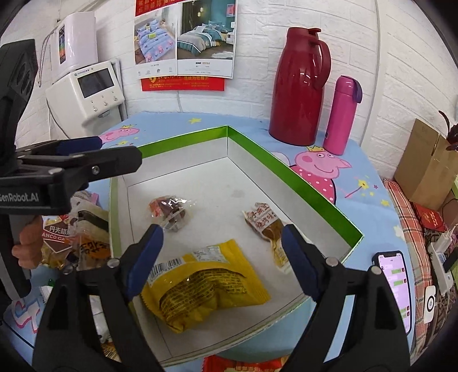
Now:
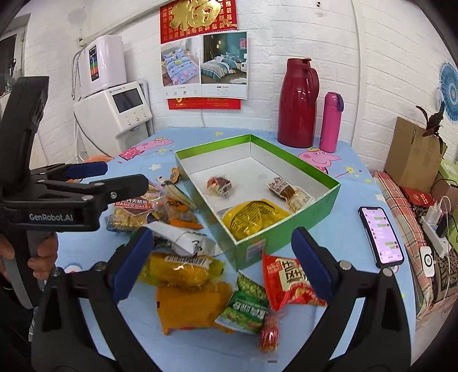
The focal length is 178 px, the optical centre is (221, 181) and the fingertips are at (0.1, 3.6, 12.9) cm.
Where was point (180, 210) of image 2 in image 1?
[98, 257]
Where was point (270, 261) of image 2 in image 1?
[218, 369]
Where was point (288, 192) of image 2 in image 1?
[275, 231]
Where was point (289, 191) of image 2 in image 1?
[277, 230]
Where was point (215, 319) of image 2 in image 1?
out of view
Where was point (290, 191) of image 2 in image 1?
[279, 228]
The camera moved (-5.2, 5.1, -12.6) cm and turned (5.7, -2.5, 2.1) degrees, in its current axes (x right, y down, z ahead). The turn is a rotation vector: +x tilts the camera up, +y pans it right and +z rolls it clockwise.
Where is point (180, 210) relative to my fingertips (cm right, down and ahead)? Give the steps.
Same point in image 1: (98, 257)
Lens distortion: too large to triangulate
Depth ≈ 25.8 cm
Right of the camera ≈ -6.2 cm
Down from the camera ≈ 4.2 cm
Offset = (right, down, depth) − fingertips = (-6.2, 4.2, 25.8) − (0.1, 3.6, 12.9) = (-6.3, 0.6, 12.9) cm
Between the fingers? no
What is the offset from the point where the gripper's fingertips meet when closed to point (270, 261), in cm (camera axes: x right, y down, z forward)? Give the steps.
Same point in image 1: (218, 369)
Lens distortion: too large to triangulate
Depth ≈ 18.6 cm
Right of the camera ≈ 5.8 cm
Down from the camera ≈ 9.3 cm
Offset = (right, down, depth) − fingertips = (5.8, 9.3, 18.6) − (0.1, 3.6, 12.9) = (5.7, 5.7, 5.7) cm
Between the fingers? no
